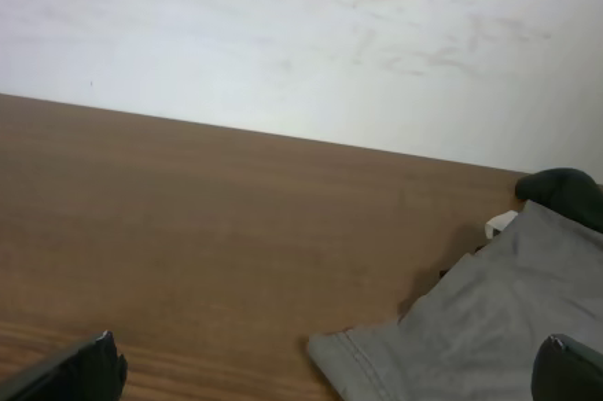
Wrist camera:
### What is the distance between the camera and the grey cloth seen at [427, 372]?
It's about 30 centimetres away.

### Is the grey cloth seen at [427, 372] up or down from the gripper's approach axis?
The gripper should go down.

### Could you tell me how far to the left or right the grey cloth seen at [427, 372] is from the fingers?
Just about 7 centimetres to the right.

